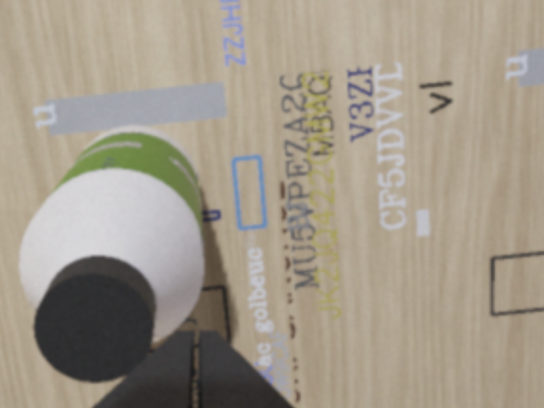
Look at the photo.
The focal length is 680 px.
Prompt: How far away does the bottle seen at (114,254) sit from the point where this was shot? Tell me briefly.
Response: Estimated at 17.9 centimetres.

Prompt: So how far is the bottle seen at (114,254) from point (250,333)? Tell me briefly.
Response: The distance is about 15.2 centimetres.

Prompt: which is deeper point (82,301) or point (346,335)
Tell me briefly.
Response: Point (346,335) is further away.

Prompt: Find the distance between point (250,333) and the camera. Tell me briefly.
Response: Its depth is about 32.0 centimetres.

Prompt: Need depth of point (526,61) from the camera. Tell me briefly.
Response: Depth: 29.8 centimetres.

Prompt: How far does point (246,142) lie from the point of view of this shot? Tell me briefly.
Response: 29.3 centimetres from the camera.

